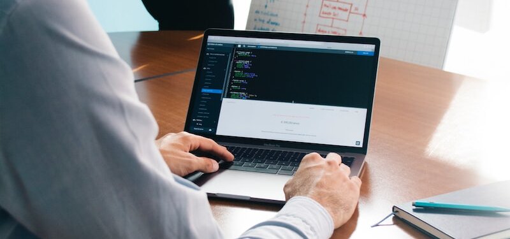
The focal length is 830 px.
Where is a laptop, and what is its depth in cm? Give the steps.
Location: (280, 106)
Edge pixels: (189, 178), (376, 64)
Size in the image = √((376 − 189)² + (178 − 64)²) = 219 px
Physical size ≈ 35.1 cm
Distance from the camera = focal length × physical size ÷ size in the image = 830 × 35.1 ÷ 219 = 133.0 cm
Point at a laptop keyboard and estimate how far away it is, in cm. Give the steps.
Location: (269, 160)
Edge pixels: (223, 164), (352, 162)
Size in the image = √((352 − 223)² + (164 − 162)²) = 129 px
Physical size ≈ 19.7 cm
Distance from the camera = focal length × physical size ÷ size in the image = 830 × 19.7 ÷ 129 = 126.8 cm
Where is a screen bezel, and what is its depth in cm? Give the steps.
Location: (297, 38)
Edge pixels: (194, 84), (373, 94)
Size in the image = √((373 − 194)² + (94 − 84)²) = 179 px
Physical size ≈ 28.9 cm
Distance from the camera = focal length × physical size ÷ size in the image = 830 × 28.9 ÷ 179 = 134.0 cm
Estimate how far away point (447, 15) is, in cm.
197.5
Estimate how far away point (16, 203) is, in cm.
87.6
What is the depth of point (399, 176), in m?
1.277
